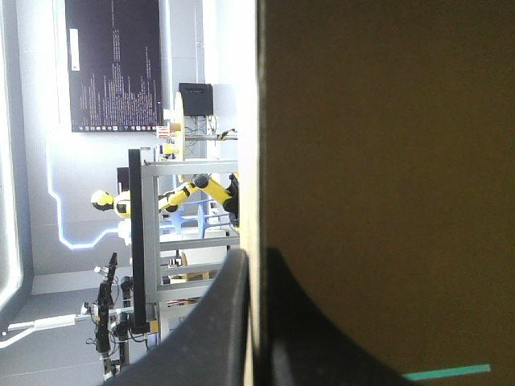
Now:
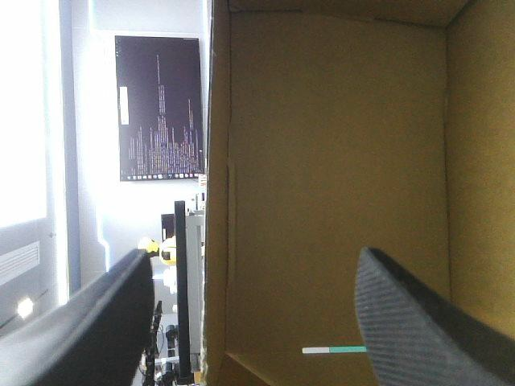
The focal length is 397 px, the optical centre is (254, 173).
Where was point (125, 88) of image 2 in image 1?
[75, 31]
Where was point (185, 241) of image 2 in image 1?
[140, 192]
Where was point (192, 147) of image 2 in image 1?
[150, 98]
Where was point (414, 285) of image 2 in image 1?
on the gripper
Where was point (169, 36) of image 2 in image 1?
out of view
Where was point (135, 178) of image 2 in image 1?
[88, 129]
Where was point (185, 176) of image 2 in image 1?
[142, 129]
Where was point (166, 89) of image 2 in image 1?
[122, 34]
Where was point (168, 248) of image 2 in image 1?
[124, 200]
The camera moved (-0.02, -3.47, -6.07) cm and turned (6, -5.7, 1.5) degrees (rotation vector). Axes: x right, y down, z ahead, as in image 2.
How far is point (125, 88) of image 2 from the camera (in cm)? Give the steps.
Match in image 1: (75, 31)
Lens distortion: small
Without the rotation = (75, 31) rotated by (-6, 5.7, -1.5) degrees = (122, 85)
Parallax in x = 122 - 125 = -3 px, too small to triangulate
Depth ≈ 515.4 cm
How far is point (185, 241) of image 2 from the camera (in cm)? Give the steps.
Match in image 1: (140, 192)
Lens distortion: small
Without the rotation = (140, 192) rotated by (-6, 5.7, -1.5) degrees = (182, 236)
Parallax in y = 236 - 241 = -5 px, too small to triangulate
Depth ≈ 158.6 cm
